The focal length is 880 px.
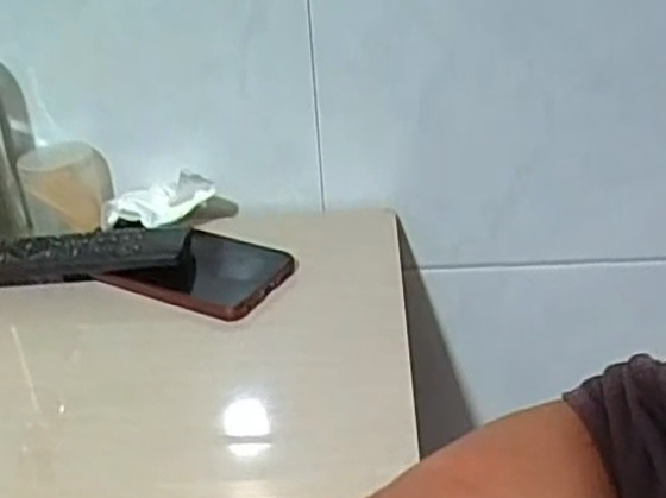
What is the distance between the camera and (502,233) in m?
0.713

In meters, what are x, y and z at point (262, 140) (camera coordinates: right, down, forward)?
(-0.055, -0.084, 0.672)

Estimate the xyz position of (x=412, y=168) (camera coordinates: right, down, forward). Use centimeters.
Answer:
(6.2, -6.4, 68.7)

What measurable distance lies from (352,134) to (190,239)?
0.143m

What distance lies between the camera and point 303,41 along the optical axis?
0.584m

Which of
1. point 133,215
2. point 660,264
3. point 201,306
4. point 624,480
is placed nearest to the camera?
point 624,480

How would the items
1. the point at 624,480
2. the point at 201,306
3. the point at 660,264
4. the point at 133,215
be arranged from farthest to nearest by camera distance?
the point at 660,264, the point at 133,215, the point at 201,306, the point at 624,480

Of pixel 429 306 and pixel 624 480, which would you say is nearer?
pixel 624 480

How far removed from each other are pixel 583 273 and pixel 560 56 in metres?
0.184

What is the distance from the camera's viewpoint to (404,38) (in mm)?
605

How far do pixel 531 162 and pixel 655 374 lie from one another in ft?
1.062

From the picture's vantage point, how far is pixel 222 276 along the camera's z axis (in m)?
0.629

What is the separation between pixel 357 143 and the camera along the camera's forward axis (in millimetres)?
660

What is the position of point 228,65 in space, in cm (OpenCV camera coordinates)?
(-7.5, -13.2, 62.4)

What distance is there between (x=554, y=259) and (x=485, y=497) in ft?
1.282

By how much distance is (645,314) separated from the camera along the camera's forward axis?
73.5cm

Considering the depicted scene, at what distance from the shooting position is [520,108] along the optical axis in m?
0.658

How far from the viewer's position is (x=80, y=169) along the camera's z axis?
0.656 meters

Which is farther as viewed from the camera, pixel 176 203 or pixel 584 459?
pixel 176 203

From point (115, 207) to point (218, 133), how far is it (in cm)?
9.8

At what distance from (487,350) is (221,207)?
0.830 ft

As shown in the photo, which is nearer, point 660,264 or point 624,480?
point 624,480

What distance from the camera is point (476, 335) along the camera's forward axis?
2.432ft
